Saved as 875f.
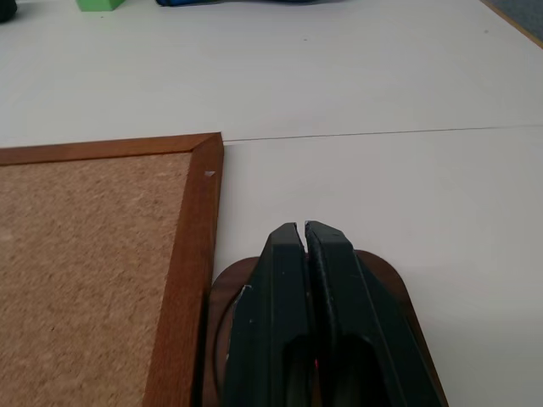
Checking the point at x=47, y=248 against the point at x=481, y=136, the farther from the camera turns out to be the point at x=481, y=136.
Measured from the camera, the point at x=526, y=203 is 189 millimetres away.
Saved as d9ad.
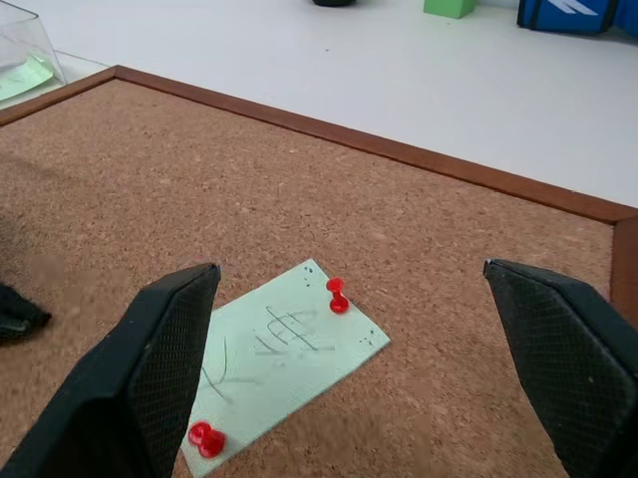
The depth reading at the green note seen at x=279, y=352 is 140 millimetres.
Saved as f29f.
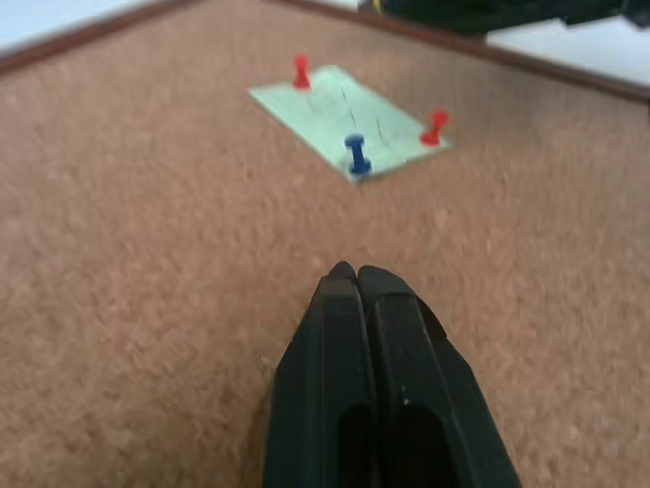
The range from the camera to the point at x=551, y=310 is 108 millimetres.
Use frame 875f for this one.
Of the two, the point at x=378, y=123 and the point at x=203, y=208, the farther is the point at x=378, y=123.
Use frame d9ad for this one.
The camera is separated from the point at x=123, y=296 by 157 millimetres.
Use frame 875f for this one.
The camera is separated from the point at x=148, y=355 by 133 millimetres.
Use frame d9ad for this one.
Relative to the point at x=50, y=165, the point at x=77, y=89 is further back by 71 millimetres.
